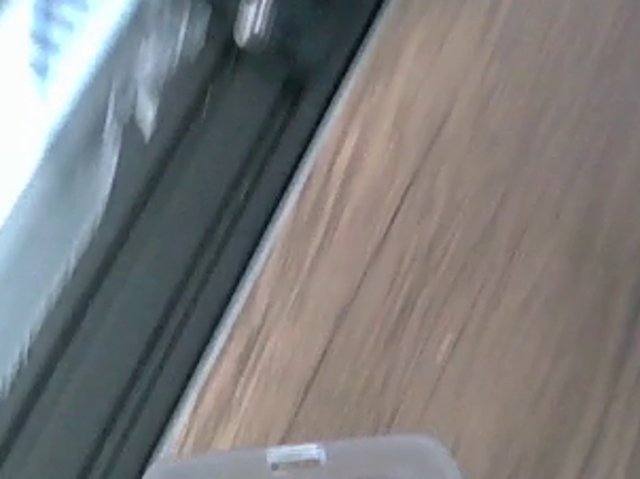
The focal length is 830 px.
<question>How far is the point at (136, 109) from where the picture was taken?
1. 0.657 m
2. 0.332 m</question>
<answer>2.</answer>
<question>Is the camera more than 0.62 m away from the point at (484, 439)?
1. Yes
2. No</question>
<answer>2.</answer>
<question>Camera distance of the point at (285, 363)?
1. 0.177 m
2. 0.336 m</question>
<answer>2.</answer>
<question>Estimate, in the real 3D scene, the distance from the point at (285, 363) to the point at (407, 395).
1. 0.083 m
2. 0.057 m</question>
<answer>2.</answer>
<question>Find the distance between the point at (448, 43) and the point at (482, 433).
1. 0.183 m
2. 0.113 m</question>
<answer>1.</answer>
<question>The point at (448, 43) — depth?
1. 0.733 m
2. 0.402 m</question>
<answer>2.</answer>
